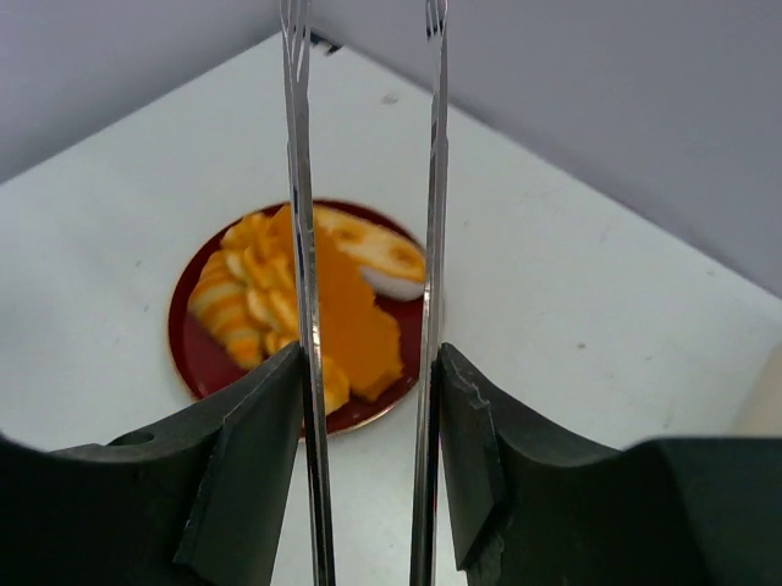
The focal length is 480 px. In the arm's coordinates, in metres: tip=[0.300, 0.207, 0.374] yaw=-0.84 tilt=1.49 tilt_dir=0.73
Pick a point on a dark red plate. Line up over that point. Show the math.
Dark red plate: at (208, 371)
Spot straight below the gripper: (382, 534)
Gap right in the image ≈ -0.186 m
Gap up in the image ≈ 0.153 m
Image right, in the arm's axes = (cos(yaw), sin(yaw)) = (cos(-0.84), sin(-0.84)) = (0.667, -0.745)
Image up, in the arm's axes = (-sin(yaw), cos(yaw)) = (0.745, 0.667)
Move = gap right × image right + gap up × image up = -0.186 × (0.667, -0.745) + 0.153 × (0.745, 0.667) = (-0.010, 0.241) m
Target = tip + move = (0.300, 0.207) + (-0.010, 0.241) = (0.290, 0.448) m
Length of the move = √((-0.010)² + 0.241²) = 0.241 m
Already lined up (within 0.02 m)? 0.241 ≥ 0.02, so no
